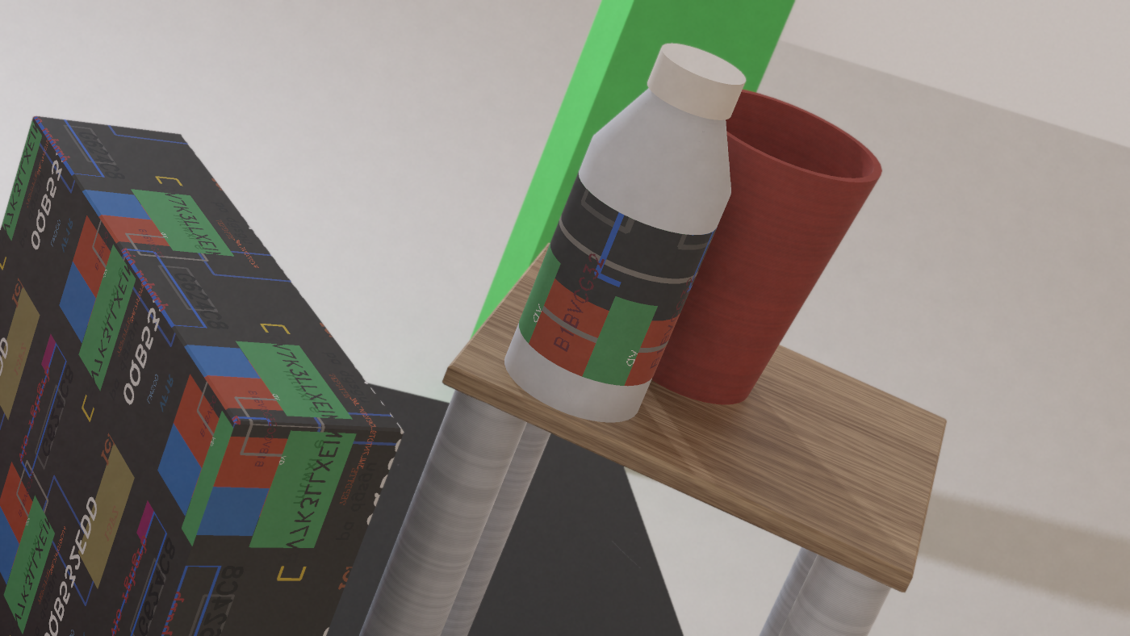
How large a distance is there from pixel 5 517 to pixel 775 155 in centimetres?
30.6

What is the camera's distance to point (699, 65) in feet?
2.474

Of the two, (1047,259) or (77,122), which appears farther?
(1047,259)

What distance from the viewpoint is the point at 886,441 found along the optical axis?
33.89 inches

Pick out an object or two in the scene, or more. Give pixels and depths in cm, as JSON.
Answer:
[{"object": "cup", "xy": [765, 245], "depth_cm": 79.8}]

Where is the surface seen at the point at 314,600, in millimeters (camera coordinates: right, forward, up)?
(-77, 709, -87)

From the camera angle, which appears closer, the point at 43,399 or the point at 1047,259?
the point at 43,399

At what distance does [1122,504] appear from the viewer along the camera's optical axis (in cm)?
393.2

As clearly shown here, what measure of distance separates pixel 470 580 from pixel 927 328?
3.481 meters

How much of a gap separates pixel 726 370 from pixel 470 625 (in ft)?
0.659

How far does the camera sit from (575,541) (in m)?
1.280

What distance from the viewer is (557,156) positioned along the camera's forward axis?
320.5 centimetres

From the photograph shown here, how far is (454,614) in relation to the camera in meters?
0.952

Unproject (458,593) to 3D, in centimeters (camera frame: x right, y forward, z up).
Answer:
(-4.4, 94.7, -11.4)

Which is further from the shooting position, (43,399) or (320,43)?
(320,43)

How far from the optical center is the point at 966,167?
17.701 ft

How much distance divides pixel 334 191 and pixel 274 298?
3.187m

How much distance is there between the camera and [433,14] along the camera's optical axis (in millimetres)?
4962
